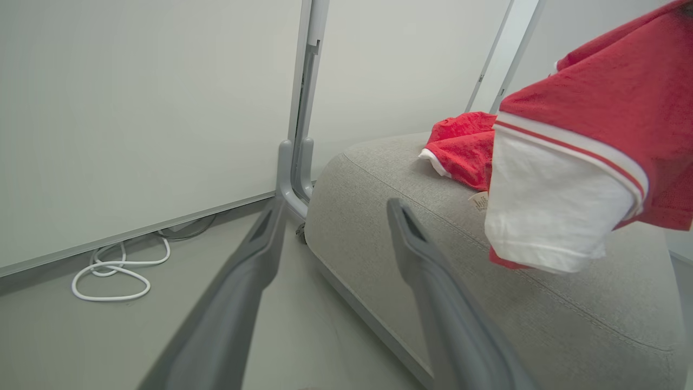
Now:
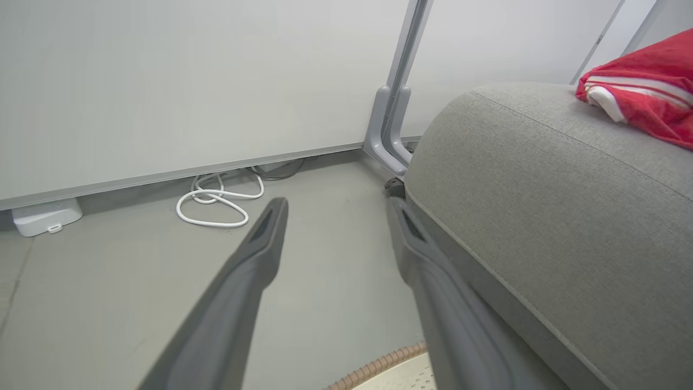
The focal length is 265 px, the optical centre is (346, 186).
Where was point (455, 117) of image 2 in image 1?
[329, 176]
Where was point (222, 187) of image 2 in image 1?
[124, 256]
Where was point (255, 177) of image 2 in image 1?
[162, 240]
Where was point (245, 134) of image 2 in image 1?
[142, 202]
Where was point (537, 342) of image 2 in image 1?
[415, 370]
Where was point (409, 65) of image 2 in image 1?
[307, 120]
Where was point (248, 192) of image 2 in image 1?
[152, 256]
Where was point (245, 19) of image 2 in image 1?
[125, 102]
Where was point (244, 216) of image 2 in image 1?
[146, 285]
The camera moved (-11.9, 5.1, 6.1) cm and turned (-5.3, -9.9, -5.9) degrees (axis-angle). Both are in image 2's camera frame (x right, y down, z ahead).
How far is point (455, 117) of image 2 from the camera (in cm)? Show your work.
Same point in image 1: (329, 176)
Lens distortion: small
Without the rotation = (329, 176) rotated by (5.3, 9.9, 5.9) degrees = (377, 152)
Disparity in x = 377 − 455 = -78 px
Pixels from centre = 377 − 346 = 31 px
Depth = (focal length × move right − pixels from centre × move ahead) / disparity = (265 × (-11.9) − 31 × 6.1) / (-78) = (-3153.5 − 189.1) / (-78) = -3342.6 / (-78) = 42.9 cm
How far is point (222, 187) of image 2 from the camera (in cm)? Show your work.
Same point in image 1: (124, 256)
Lens distortion: too large to triangulate
Depth by eye ≈ 60.9 cm
